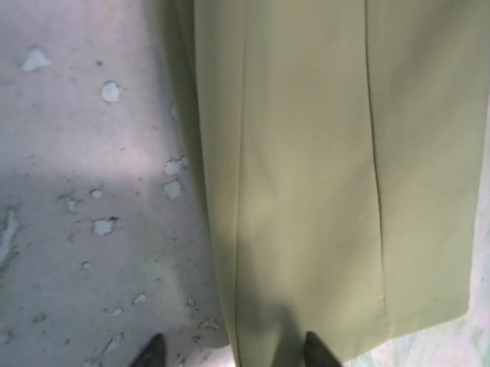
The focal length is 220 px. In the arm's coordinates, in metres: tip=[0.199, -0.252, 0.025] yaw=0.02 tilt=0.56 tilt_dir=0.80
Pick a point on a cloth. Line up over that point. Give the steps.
Cloth: pixel (335, 170)
Going straight down, the gripper lands at: (234, 329)
Offset right in the picture ≈ 0.050 m
Offset up in the picture ≈ 0.065 m
Picture right, in the arm's axes = (cos(yaw), sin(yaw)) = (cos(0.02), sin(0.02)) = (1.000, 0.020)
Picture up, in the arm's axes = (-sin(yaw), cos(yaw)) = (-0.020, 1.000)
Move = offset right × picture right + offset up × picture up = 0.050 × (1.000, 0.020) + 0.065 × (-0.020, 1.000) = (0.049, 0.066) m
Goal = tip + move = (0.199, -0.252) + (0.049, 0.066) = (0.248, -0.186) m
Distance to move = √(0.049² + 0.066²) = 0.082 m
Lined up before moving (within 0.02 m)? 0.082 ≥ 0.02, so no
